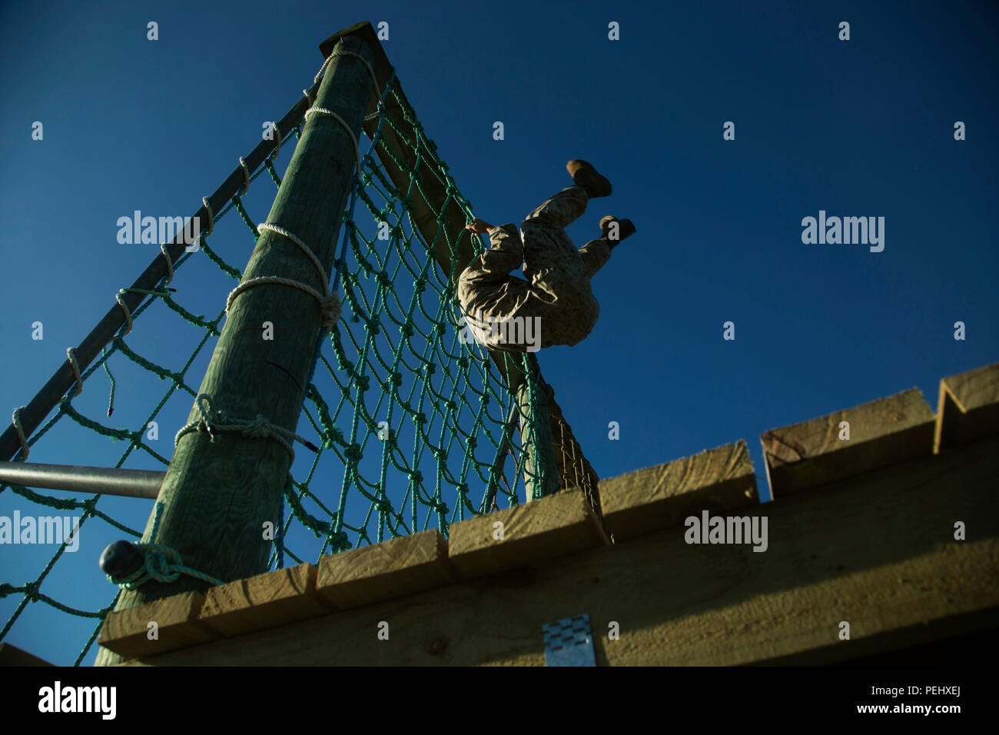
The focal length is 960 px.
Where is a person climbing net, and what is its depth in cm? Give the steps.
Position in the image: (543, 271)
Edge pixels: (486, 345), (608, 181)
Size in the image = sqrt((608 - 486)^2 + (345 - 181)^2) = 204 px
Actual size ≈ 93.4 cm
Depth = focal length * actual size / size in the image = 960 * 93.4 / 204 = 439.5 cm
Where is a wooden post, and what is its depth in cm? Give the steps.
Position in the image: (257, 366)
Edge pixels: (107, 661), (362, 41)
Size in the image = sqrt((362 - 107)^2 + (661 - 41)^2) = 670 px
Actual size ≈ 229.2 cm
Depth = focal length * actual size / size in the image = 960 * 229.2 / 670 = 328.4 cm
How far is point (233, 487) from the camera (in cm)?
300.9
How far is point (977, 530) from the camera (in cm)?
211.7
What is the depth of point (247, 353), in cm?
329.2
